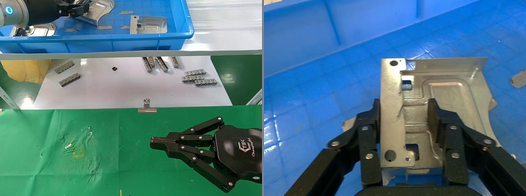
- Looking at this photo, what's the depth of the blue tray @ (280, 44)? Answer in inches.
= 8
- Looking at this photo, what's the depth of the point at (331, 117)? Answer in inches.
= 7
- Looking at this photo, what's the depth of the point at (345, 113)? Answer in inches.
= 7
- Looking at this photo, what's the depth of the point at (485, 47)? Answer in inches.
= 10
- Looking at this photo, what's the depth of the point at (397, 108)? Answer in inches.
= 6
- Looking at this photo, what's the depth of the point at (335, 29)? Answer in inches.
= 9
- camera to the point at (504, 129) distance pls
Answer in inches.
= 7
